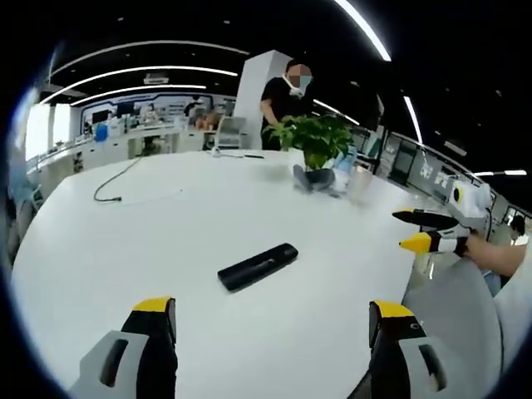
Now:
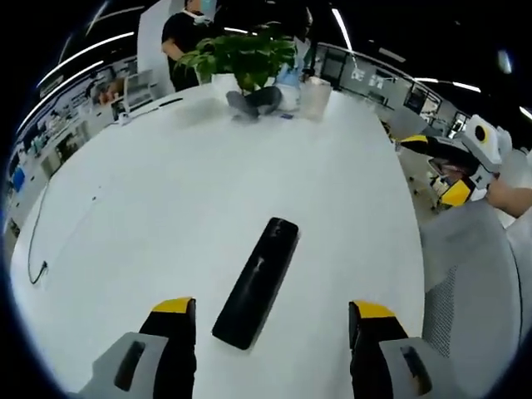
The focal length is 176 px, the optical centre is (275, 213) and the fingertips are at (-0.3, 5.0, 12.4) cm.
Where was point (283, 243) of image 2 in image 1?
[284, 255]
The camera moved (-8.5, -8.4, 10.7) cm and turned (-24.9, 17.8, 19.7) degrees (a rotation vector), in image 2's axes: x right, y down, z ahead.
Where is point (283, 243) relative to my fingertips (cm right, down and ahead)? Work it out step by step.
Match in image 1: (284, 255)
Lens distortion: small
Corrected for the turn = (284, 255) rotated by (24.9, -17.8, -19.7) degrees = (229, 182)
Disparity in y = 182 - 243 = -61 px
Pixels from centre = 182 - 213 = -31 px
Depth = (focal length · move down - pixels from centre · move ahead) / disparity = (176 · (-8.4) - (-31) · 10.7) / (-61) = (-1478.4 - (-331.7)) / (-61) = -1146.7 / (-61) = 18.8 cm
Right of the camera = (x - centre x) · depth / focal length = (283 - 275) · 18.8 / 176 = 0.9 cm
Down from the camera = (y - centre y) · depth / focal length = (243 - 213) · 18.8 / 176 = 3.2 cm
From the fingertips = (right, down, depth) - fingertips = (0.9, 3.2, 18.8) - (-0.3, 5.0, 12.4) = (1.2, -1.8, 6.4) cm
Would the fingertips close on that exact spot? no
